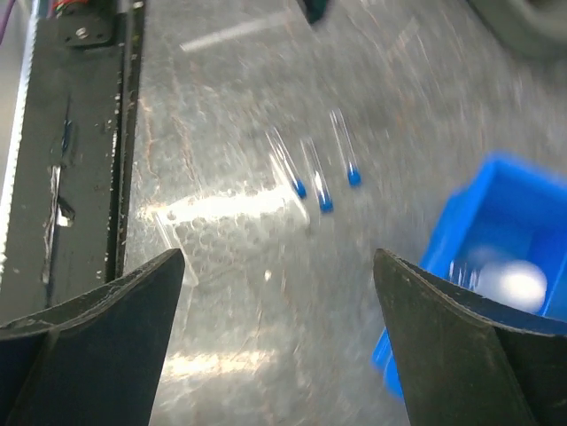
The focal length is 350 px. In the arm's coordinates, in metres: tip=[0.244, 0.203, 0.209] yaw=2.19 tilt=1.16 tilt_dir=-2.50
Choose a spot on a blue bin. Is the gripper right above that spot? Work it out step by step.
Blue bin: pixel (496, 240)
Going straight down, the gripper lands at: (288, 293)
Gap right in the picture ≈ 0.202 m
Gap up in the picture ≈ 0.047 m
Picture right, in the arm's axes = (cos(yaw), sin(yaw)) = (cos(2.19), sin(2.19)) = (-0.580, 0.814)
Picture up, in the arm's axes = (-sin(yaw), cos(yaw)) = (-0.814, -0.580)
Move = gap right × picture right + gap up × picture up = 0.202 × (-0.580, 0.814) + 0.047 × (-0.814, -0.580) = (-0.155, 0.137) m
Target = tip + move = (0.244, 0.203) + (-0.155, 0.137) = (0.089, 0.340) m
Distance to move = √((-0.155)² + 0.137²) = 0.207 m
Lined up (within 0.02 m)? 0.207 ≥ 0.02, so no
